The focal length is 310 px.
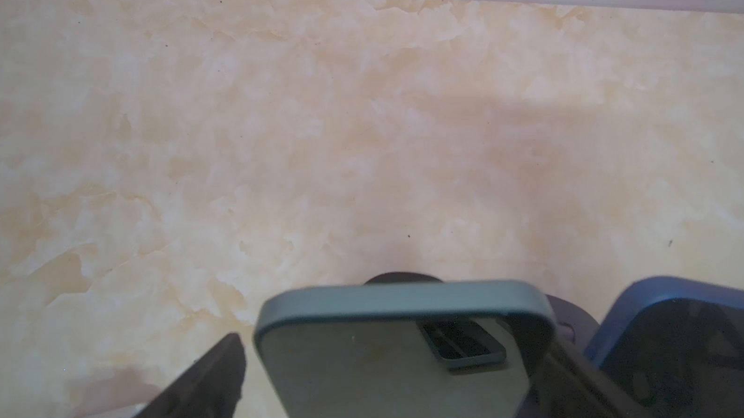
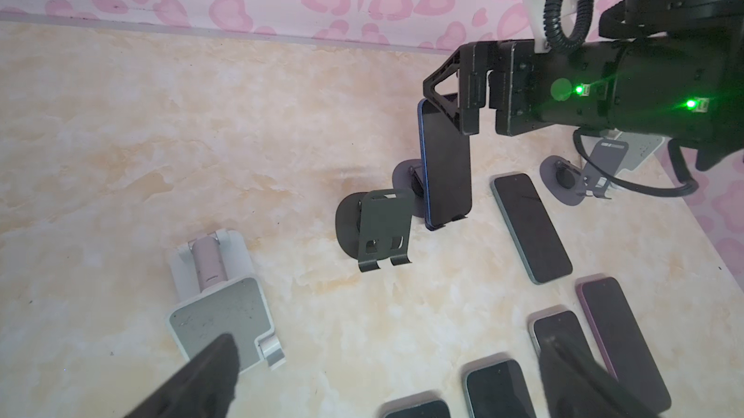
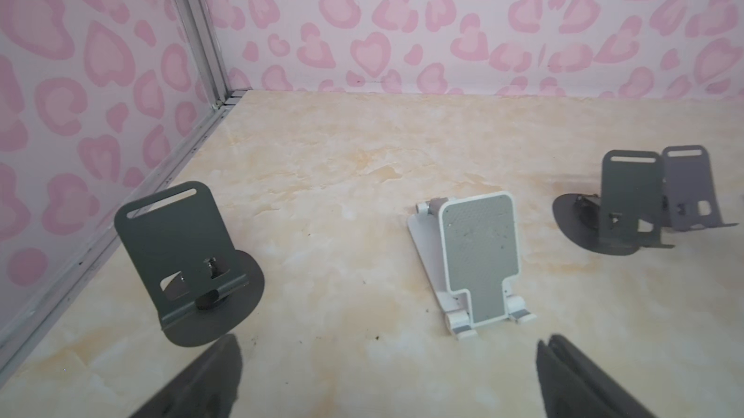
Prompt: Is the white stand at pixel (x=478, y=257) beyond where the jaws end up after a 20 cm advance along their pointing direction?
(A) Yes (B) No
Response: (B)

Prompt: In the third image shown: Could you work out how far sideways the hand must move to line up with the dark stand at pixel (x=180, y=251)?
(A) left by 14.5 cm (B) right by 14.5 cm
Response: (A)

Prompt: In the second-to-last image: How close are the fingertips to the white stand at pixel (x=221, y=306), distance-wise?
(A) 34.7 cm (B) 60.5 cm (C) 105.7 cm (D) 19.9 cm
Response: (D)

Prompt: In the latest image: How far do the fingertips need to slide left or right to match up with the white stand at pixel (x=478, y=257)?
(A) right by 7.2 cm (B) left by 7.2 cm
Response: (A)

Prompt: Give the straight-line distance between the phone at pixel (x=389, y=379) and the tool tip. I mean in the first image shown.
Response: 1.3 cm

